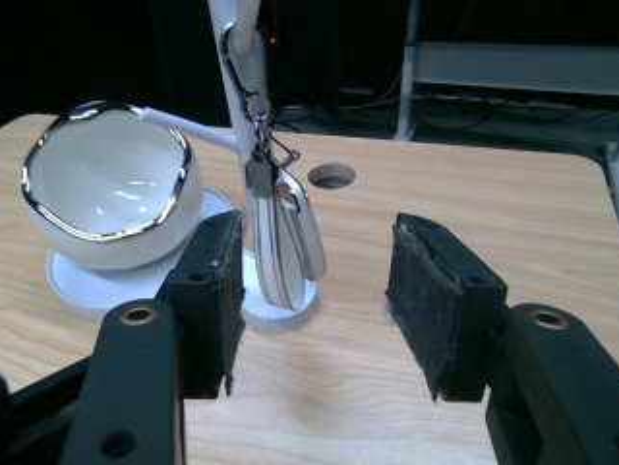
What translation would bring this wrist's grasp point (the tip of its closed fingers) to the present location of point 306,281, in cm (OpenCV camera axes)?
(-0.4, 2.8, 19.9)

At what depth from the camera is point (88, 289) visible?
323 millimetres

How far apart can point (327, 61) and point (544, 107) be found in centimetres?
96.7

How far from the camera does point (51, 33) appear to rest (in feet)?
4.006

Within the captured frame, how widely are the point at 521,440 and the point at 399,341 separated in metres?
0.220

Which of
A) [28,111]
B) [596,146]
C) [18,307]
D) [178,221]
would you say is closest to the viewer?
[178,221]

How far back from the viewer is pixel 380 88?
208.3 cm

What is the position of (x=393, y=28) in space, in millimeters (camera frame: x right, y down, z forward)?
(373, -911, 1896)

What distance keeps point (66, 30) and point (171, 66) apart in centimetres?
43.3

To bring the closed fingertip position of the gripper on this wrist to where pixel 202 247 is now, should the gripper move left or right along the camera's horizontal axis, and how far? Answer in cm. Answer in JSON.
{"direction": "left", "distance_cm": 2.5}

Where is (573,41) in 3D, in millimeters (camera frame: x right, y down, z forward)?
(920, -667, 1522)

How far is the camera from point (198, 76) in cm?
164.5

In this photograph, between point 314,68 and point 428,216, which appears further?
point 314,68

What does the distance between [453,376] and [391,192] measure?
1.121 ft

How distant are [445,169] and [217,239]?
1.257 ft

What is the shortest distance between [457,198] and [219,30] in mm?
284

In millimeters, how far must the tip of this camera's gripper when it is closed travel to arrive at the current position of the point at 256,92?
115

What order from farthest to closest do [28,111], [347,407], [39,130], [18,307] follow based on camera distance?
[28,111], [39,130], [18,307], [347,407]

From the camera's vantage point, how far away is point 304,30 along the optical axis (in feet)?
5.741

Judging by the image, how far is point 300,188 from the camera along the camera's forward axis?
0.208 m

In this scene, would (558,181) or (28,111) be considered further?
(28,111)

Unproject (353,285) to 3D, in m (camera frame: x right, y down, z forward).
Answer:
(0.033, 0.041, 0.324)

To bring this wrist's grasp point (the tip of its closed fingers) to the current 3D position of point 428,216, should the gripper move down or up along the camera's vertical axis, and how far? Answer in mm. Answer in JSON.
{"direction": "up", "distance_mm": 23}

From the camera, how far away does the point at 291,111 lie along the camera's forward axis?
205.3 centimetres

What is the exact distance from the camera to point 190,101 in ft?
5.654

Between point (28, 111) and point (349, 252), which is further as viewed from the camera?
point (28, 111)

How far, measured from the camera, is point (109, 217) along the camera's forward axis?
0.350 meters
